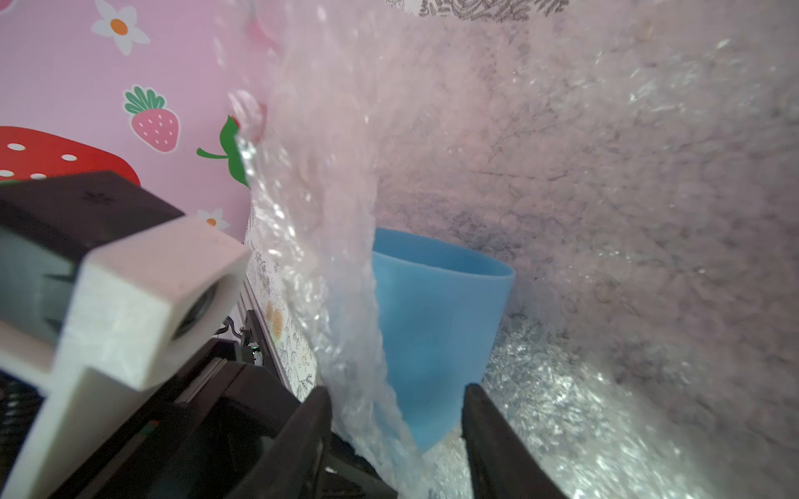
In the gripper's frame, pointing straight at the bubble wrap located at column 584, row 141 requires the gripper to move up.
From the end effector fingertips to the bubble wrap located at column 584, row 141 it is 12.7 cm.
